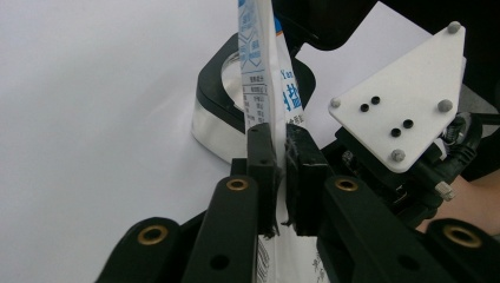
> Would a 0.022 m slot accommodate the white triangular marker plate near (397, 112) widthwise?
no
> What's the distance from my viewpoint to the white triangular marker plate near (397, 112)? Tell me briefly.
Roughly 0.121 m.
